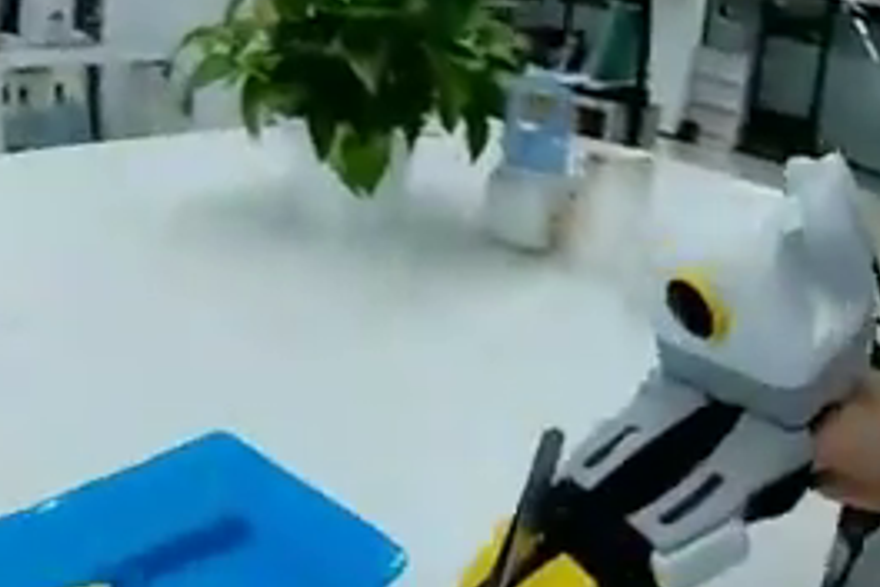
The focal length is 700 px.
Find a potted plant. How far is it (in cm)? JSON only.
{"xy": [365, 51], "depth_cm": 67.4}
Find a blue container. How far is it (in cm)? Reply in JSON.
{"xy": [255, 585], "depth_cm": 30.3}
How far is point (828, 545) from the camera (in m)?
0.337
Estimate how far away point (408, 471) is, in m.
0.405
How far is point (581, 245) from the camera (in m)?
0.756
